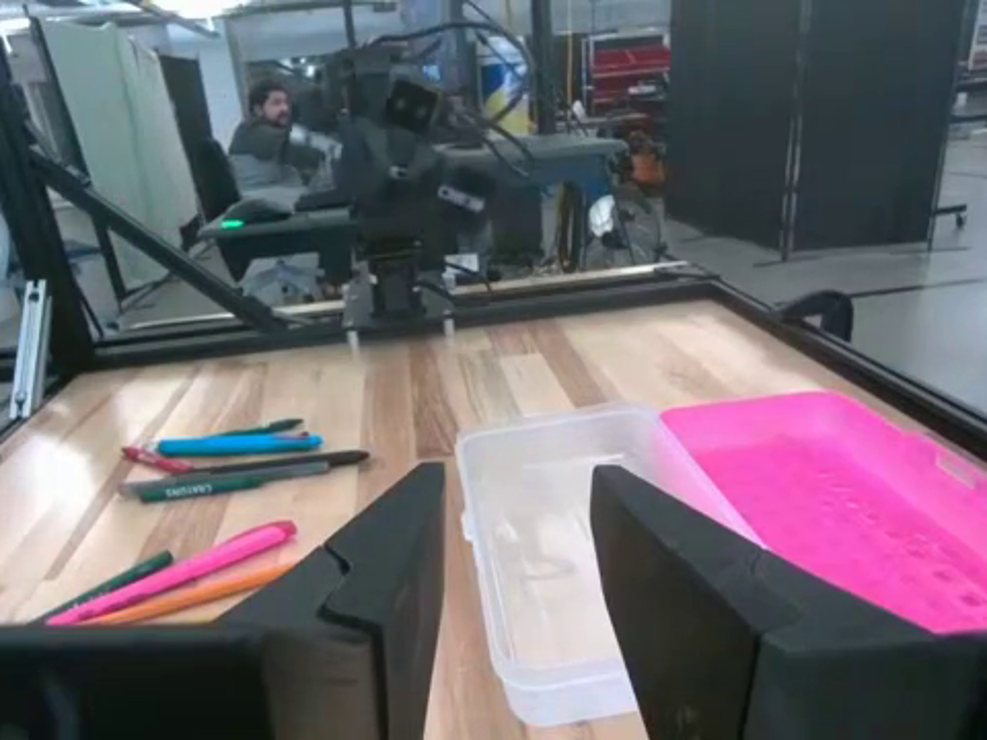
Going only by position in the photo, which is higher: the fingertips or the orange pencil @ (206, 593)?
The fingertips
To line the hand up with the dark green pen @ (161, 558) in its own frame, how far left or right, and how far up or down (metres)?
Left: 0.19 m, down: 0.19 m
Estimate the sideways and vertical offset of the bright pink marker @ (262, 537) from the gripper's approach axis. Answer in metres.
Left: 0.13 m, down: 0.18 m
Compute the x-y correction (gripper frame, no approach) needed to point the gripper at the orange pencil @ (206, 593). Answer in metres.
Left: 0.15 m, down: 0.19 m
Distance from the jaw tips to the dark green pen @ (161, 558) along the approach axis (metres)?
0.24 m
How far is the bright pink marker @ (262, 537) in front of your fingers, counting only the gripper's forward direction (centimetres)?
25 cm
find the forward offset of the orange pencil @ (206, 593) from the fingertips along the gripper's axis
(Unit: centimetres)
20 cm
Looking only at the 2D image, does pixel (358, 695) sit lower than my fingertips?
Yes
